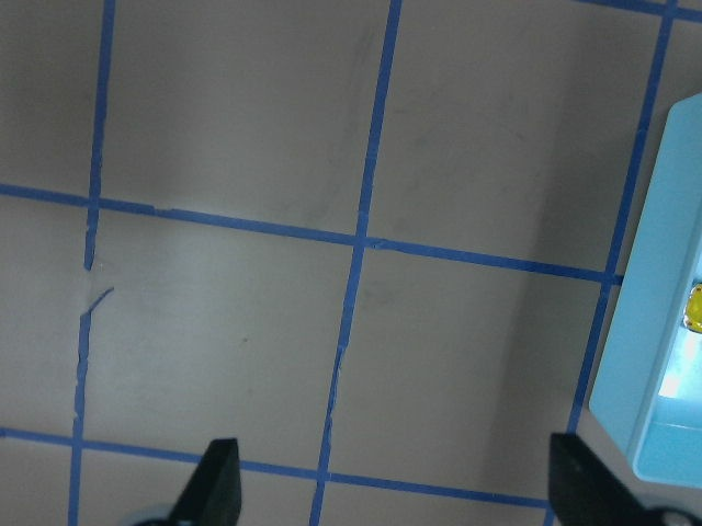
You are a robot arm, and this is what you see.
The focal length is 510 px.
Q1. distance from camera to the point at column 351, row 82 (cm)? Roughly is fine.
A1. 45 cm

Q2. So how far away from us is the point at column 475, row 68 in this picture (cm)? Roughly is fine.
A2. 45 cm

Q3. Tell me how far it is between the point at column 351, row 82 and the point at column 360, row 450. Use cm. Roughly is fine.
A3. 35 cm

Q4. Please report the distance between the lens and the point at column 342, row 454. Use cm. Roughly is fine.
A4. 51 cm

Q5. Quick one: depth of the point at column 519, row 69 (cm)? Roughly is fine.
A5. 45 cm

Q6. Distance of the point at column 623, row 114 from the lens (cm)? Roughly is fine.
A6. 46 cm

